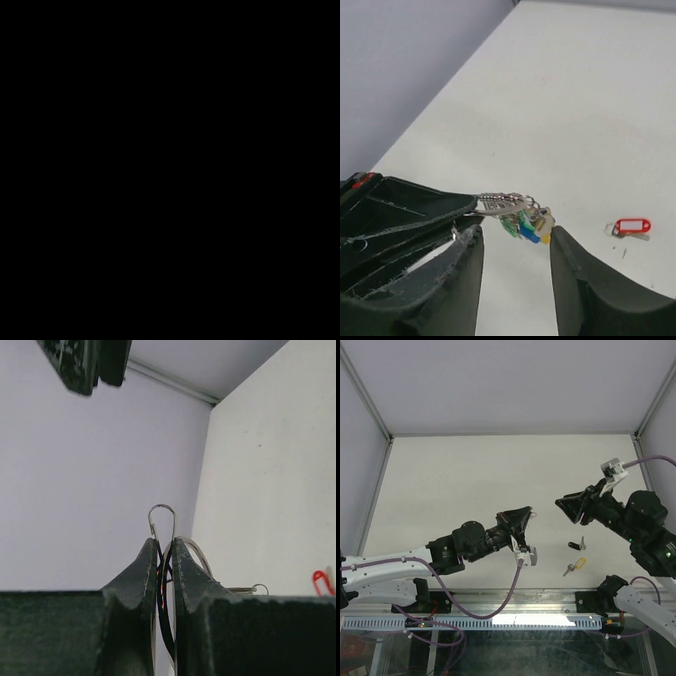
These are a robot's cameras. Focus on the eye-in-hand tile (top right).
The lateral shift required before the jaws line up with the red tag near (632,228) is 16.1 cm to the right.
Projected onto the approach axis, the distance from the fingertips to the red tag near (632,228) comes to 18.3 cm.
